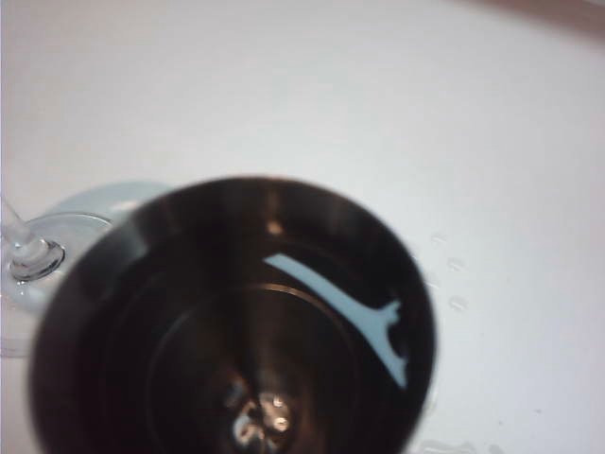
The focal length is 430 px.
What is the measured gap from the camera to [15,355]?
0.17 meters

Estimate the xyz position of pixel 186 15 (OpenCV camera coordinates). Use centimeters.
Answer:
(-10.0, -17.3, 35.5)

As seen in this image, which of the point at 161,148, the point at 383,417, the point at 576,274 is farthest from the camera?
the point at 161,148

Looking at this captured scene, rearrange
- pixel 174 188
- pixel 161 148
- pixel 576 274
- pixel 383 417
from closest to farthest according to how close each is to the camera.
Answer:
pixel 383 417 < pixel 576 274 < pixel 174 188 < pixel 161 148

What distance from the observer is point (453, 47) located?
33.1cm

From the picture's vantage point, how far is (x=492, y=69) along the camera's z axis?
312 millimetres

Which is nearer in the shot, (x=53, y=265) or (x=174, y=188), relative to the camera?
(x=53, y=265)

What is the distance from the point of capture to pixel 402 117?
0.27 m

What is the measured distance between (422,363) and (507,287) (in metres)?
0.06

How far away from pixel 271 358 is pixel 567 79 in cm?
28.6

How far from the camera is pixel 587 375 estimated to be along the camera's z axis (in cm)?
16.8

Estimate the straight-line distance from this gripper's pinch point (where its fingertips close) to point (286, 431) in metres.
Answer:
0.07

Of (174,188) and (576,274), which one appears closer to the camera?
(576,274)

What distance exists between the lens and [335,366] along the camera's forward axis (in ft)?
0.55

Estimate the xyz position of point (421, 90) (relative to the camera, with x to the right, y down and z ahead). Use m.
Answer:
(0.077, -0.092, 0.294)

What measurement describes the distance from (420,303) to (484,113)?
0.15 meters

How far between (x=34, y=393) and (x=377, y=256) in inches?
5.87

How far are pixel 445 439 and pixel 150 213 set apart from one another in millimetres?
159

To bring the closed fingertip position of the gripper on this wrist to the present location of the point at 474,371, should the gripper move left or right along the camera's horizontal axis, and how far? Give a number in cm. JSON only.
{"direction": "right", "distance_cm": 7.4}

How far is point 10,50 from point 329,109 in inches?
9.48

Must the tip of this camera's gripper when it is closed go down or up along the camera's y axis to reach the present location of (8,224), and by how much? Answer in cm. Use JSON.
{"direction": "up", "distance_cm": 3.8}

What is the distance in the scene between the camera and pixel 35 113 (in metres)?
0.27

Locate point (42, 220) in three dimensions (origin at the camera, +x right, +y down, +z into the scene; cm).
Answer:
(-12.8, -0.2, 20.8)

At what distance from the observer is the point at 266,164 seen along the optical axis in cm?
24.3

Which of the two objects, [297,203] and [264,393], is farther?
[297,203]

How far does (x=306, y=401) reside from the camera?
0.531 feet

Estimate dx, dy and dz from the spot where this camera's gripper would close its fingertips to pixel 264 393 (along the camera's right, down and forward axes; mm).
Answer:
(-8, 26, 67)
